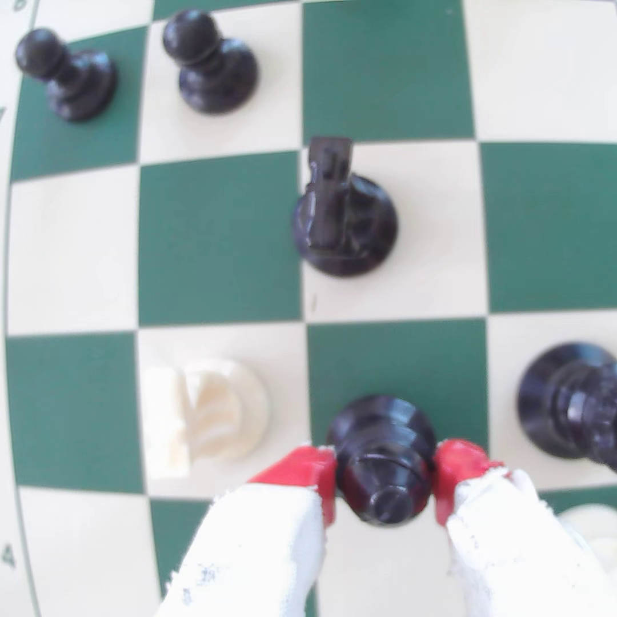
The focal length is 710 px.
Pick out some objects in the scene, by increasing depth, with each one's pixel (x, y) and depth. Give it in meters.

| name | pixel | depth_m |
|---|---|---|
| black chess pawn | [385, 447] | 0.110 |
| black chess pawn | [344, 224] | 0.113 |
| white chess pawn | [215, 408] | 0.127 |
| black chess pawn | [217, 75] | 0.138 |
| black chess pawn | [80, 85] | 0.142 |

